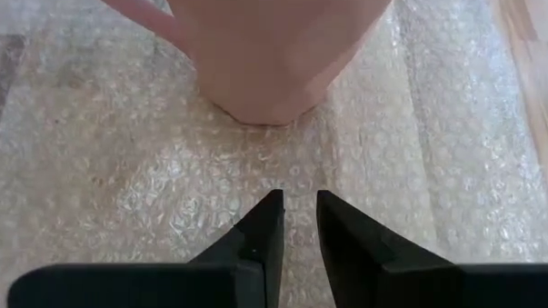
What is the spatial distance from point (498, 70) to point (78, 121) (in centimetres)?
25.2

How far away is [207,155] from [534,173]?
0.18 m

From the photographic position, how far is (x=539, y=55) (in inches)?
7.77

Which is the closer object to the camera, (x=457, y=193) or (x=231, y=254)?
(x=231, y=254)

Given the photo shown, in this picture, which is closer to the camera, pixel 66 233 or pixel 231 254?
pixel 231 254

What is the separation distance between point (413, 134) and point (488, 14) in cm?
12.2

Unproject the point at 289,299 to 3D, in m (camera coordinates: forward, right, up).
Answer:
(0.132, 0.007, -0.065)

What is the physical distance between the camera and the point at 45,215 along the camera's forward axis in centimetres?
13.3

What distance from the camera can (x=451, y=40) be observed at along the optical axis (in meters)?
0.19

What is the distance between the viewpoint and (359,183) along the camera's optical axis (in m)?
0.15

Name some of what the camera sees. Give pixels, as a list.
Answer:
- mug [274,50]

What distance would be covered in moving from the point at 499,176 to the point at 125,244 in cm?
19.8

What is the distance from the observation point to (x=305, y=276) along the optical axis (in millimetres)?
135

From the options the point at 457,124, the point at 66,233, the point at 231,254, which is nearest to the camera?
the point at 231,254

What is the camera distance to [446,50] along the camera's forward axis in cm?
19.0

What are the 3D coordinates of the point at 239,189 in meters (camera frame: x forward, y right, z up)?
(0.146, -0.017, -0.018)

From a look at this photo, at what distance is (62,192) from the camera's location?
13.7 centimetres

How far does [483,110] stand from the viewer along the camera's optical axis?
0.581ft
